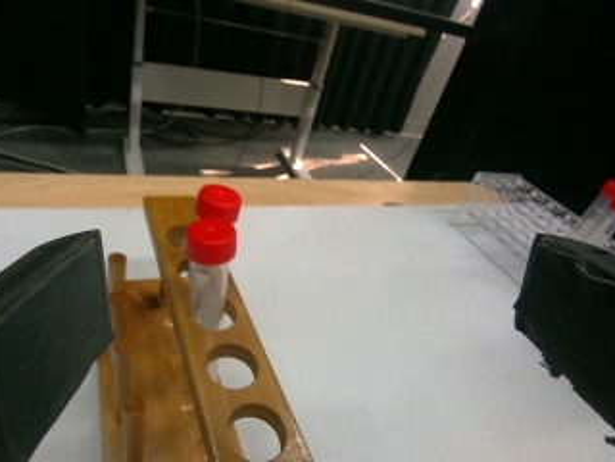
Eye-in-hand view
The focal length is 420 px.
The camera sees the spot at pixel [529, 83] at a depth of 55.1 in.
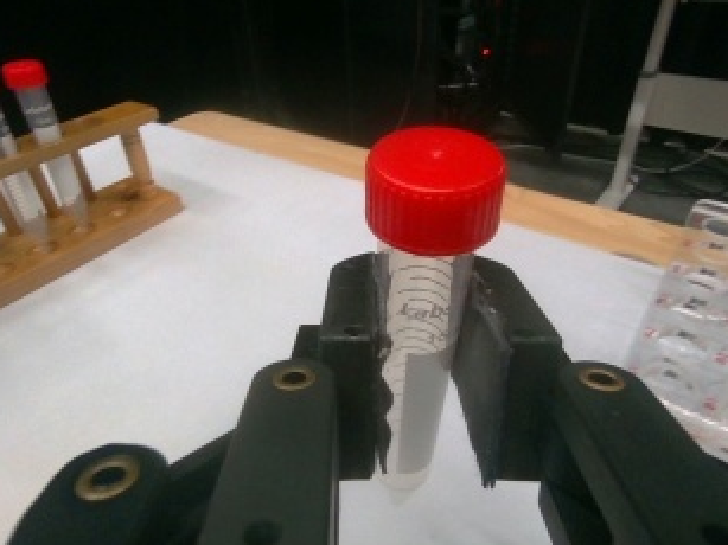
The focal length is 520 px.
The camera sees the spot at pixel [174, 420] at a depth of 10.0 in.
